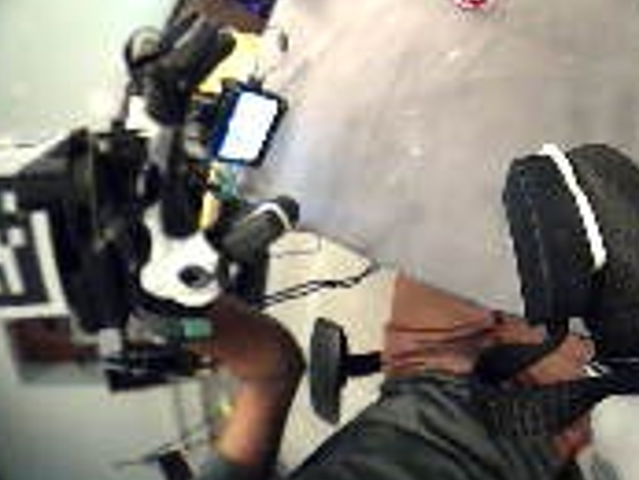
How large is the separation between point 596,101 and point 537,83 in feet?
0.18

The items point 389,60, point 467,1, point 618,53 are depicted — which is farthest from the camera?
point 389,60

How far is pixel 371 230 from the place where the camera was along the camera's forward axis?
31.9 cm

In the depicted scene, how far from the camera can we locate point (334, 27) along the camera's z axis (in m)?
0.41

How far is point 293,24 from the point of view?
52.8cm

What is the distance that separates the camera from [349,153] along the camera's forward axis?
1.169 feet

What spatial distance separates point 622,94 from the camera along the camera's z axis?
4.70 inches

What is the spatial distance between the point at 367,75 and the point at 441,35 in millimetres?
113

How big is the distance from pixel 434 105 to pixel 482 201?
0.394 ft

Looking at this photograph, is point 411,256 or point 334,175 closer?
point 411,256

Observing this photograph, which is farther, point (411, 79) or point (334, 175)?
point (334, 175)

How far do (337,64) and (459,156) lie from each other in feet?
0.88

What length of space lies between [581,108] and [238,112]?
480 mm

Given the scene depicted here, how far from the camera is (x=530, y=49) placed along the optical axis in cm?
17.8

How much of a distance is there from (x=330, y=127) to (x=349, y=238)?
0.17 metres

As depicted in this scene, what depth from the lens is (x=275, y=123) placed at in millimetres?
515

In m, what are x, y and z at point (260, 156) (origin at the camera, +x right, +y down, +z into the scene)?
(-0.117, -0.155, 0.542)

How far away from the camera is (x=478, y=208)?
0.22 m

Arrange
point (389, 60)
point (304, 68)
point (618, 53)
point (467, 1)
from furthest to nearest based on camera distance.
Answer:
point (304, 68) → point (389, 60) → point (467, 1) → point (618, 53)

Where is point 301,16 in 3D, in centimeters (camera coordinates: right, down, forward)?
(-6.9, -46.4, 51.0)

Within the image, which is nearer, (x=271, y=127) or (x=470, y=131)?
(x=470, y=131)

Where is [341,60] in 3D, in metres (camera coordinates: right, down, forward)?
(0.020, -0.269, 0.386)

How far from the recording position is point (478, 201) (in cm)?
22.2
